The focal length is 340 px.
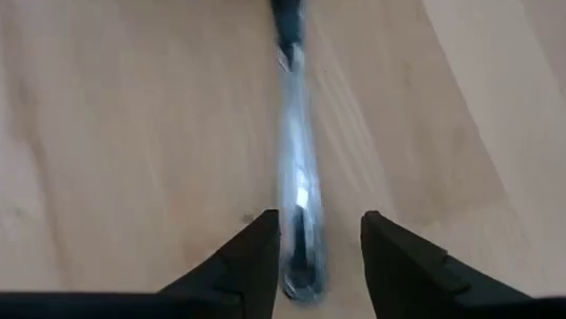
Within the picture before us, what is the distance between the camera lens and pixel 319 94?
158mm

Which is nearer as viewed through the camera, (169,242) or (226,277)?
(226,277)

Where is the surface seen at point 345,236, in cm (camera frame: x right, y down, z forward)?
(2.7, 3.3, 14.5)

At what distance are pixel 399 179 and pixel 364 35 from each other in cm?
7.0

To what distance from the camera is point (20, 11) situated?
17.1 centimetres

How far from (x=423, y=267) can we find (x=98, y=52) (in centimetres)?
16.9

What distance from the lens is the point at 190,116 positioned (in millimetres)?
158

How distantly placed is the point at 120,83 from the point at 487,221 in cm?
17.6

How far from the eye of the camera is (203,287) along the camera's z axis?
59 millimetres

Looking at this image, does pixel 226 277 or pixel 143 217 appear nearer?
pixel 226 277

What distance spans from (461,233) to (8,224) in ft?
0.644

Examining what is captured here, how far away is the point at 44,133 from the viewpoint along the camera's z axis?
15.8cm

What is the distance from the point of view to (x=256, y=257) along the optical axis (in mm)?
71

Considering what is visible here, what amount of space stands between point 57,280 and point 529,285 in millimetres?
198

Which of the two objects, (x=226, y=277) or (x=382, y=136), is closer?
(x=226, y=277)

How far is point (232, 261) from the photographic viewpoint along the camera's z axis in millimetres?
71

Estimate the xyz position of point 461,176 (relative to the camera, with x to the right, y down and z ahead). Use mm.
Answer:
(79, 8, 149)

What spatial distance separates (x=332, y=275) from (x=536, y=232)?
9.0 centimetres

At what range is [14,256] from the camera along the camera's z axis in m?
0.147

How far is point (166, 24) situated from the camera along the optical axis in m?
0.167

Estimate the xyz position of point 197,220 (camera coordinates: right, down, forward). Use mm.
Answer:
(-37, 26, 149)
